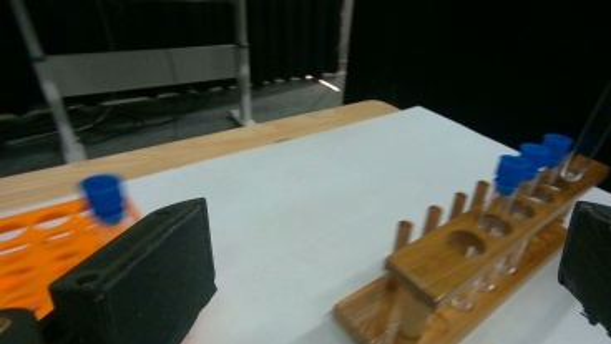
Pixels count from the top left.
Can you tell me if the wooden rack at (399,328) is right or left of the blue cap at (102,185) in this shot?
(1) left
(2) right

2

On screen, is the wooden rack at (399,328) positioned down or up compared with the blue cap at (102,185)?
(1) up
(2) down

2

